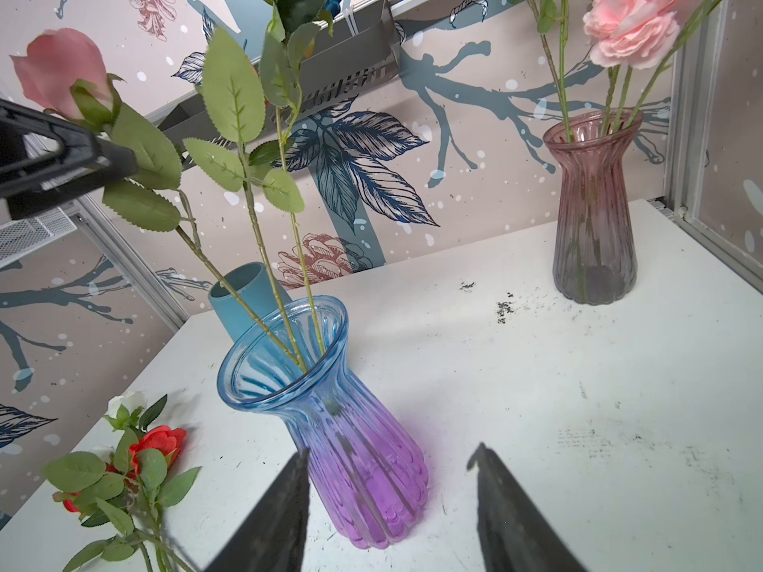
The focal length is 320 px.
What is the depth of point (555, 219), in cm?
65.7
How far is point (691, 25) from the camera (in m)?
0.256
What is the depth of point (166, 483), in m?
0.466
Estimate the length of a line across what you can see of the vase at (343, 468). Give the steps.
Actual size: about 19.1 cm
Endpoints: (283, 353), (385, 547)
Size in pixels = sqrt((385 - 283)^2 + (547 - 353)^2) = 219 px
